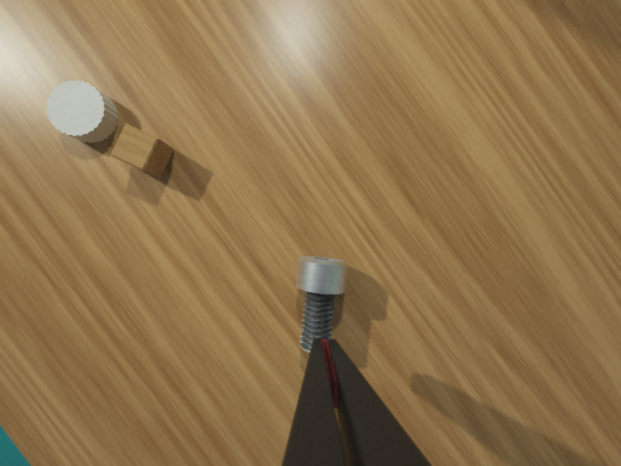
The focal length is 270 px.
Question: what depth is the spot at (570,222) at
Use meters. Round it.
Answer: Looks like 0.20 meters.

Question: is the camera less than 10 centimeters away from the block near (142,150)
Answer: no

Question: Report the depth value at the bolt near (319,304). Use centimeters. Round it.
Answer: 16 centimeters or so.

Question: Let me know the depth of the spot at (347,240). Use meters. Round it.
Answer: Roughly 0.19 meters.

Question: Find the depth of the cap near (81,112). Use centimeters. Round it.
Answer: Maybe 17 centimeters.

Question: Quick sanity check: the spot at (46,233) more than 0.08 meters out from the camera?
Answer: yes

